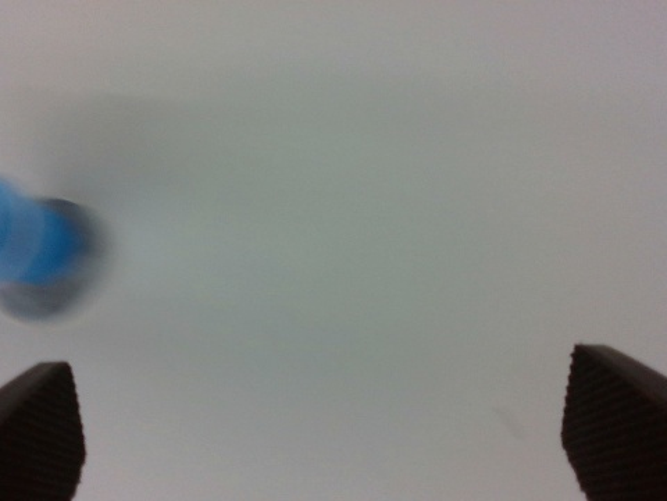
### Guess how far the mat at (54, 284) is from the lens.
approx. 40.2 cm

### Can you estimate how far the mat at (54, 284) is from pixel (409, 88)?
approx. 26.2 cm

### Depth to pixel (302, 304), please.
approx. 38.8 cm

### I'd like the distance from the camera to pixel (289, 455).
approx. 37.5 cm

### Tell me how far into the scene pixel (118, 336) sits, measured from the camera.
approx. 39.8 cm

